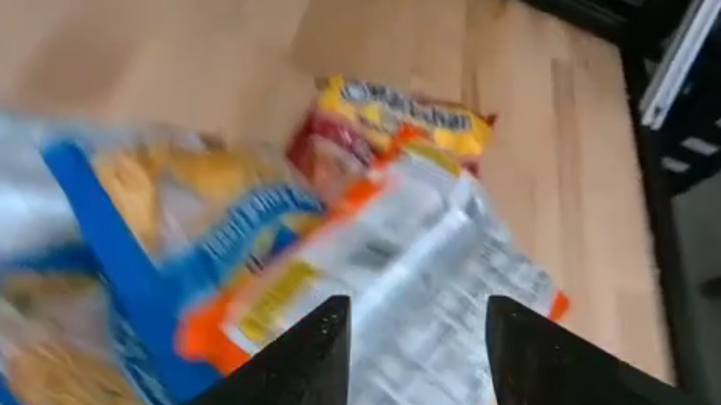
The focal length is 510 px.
If you stretched a string from pixel (x=423, y=186) straight to the white-and-orange packet located at (x=404, y=276), how long would it be? Tell me briefly.
Close to 7 cm.
Pixel (x=231, y=215) and the white-and-orange packet located at (x=404, y=276): which is further from the camera? Tell me briefly.
Pixel (x=231, y=215).
Depth check: which is nearer the camera, pixel (x=578, y=183) or pixel (x=295, y=109)? Tell me briefly.
Pixel (x=295, y=109) is closer to the camera.
Is pixel (x=212, y=361) at a shallower depth than pixel (x=661, y=317)? (yes/no)
Yes
Between pixel (x=92, y=210) and pixel (x=423, y=186), what's closest to the camera? Tell me briefly.
The closer one is pixel (x=92, y=210).
How far do you reckon pixel (x=578, y=183) is from pixel (x=661, y=317)? Tell me briefly.
Roughly 12 cm in a straight line.
